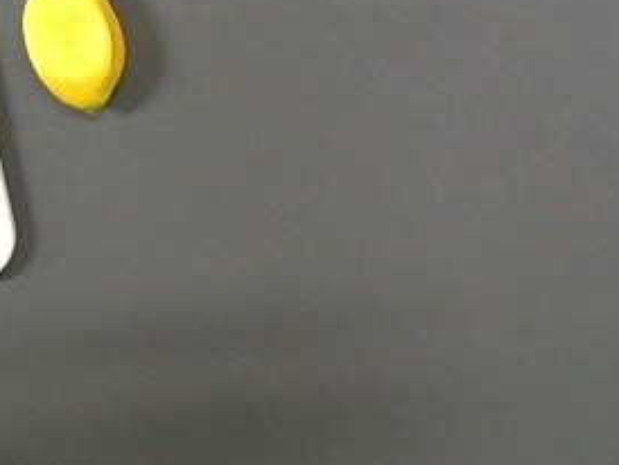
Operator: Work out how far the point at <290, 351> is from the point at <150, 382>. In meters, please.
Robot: The distance is about 0.102 meters.
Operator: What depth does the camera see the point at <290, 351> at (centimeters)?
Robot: About 61.7 centimeters.
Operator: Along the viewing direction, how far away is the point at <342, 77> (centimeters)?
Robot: It's roughly 57.1 centimeters from the lens.
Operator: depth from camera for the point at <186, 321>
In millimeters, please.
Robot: Close to 619 millimeters.
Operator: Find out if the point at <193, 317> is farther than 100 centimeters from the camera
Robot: No.
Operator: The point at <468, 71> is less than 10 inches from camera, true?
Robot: No.
